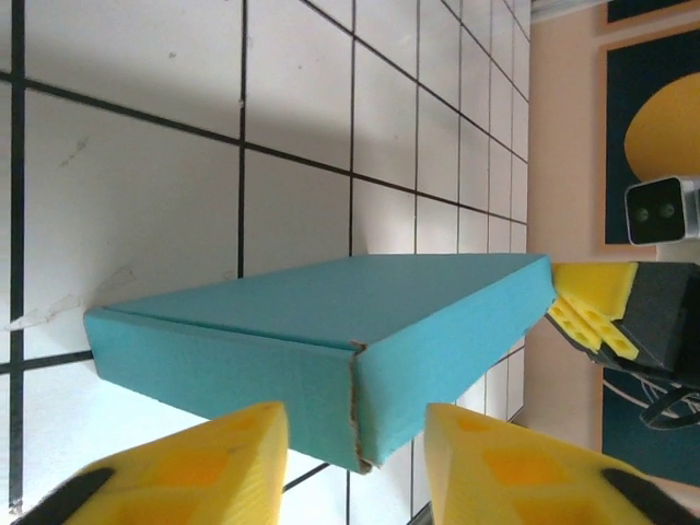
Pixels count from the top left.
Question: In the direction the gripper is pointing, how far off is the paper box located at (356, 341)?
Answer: 1.7 centimetres

